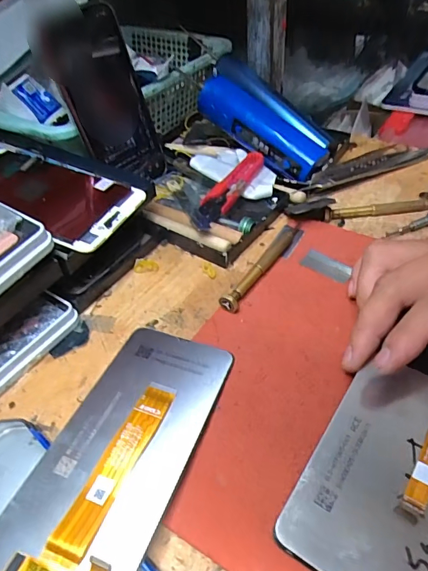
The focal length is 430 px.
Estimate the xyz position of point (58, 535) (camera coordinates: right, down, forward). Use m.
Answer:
(-0.070, 0.113, 0.191)

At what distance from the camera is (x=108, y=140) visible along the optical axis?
38.4 centimetres

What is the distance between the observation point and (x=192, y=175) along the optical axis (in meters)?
0.417

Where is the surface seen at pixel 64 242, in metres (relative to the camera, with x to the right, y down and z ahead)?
(-0.101, -0.029, 0.289)

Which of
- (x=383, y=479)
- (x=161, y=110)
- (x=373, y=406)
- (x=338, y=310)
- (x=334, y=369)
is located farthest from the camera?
(x=161, y=110)

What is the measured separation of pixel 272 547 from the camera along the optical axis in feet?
0.640

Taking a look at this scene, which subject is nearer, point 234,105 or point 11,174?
point 11,174

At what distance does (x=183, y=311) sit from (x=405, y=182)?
0.808 feet

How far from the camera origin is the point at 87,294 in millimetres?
320

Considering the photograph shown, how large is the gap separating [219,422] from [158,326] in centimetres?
8.9

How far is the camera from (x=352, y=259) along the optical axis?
12.90 inches

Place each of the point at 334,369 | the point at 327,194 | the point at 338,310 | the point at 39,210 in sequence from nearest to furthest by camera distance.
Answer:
the point at 334,369 < the point at 338,310 < the point at 39,210 < the point at 327,194

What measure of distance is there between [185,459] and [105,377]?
0.072 meters

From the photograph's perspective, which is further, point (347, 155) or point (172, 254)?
point (347, 155)

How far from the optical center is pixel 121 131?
15.25 inches

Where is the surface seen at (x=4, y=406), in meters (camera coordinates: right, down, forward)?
(-0.129, 0.074, 0.262)

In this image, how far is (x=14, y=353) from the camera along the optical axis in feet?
0.884

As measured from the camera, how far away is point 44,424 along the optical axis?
0.253 m

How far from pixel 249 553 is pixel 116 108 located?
347mm

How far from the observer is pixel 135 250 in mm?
349

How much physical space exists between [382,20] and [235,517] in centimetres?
94.2

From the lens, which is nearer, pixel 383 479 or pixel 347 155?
pixel 383 479

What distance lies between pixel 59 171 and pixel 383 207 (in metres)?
0.267
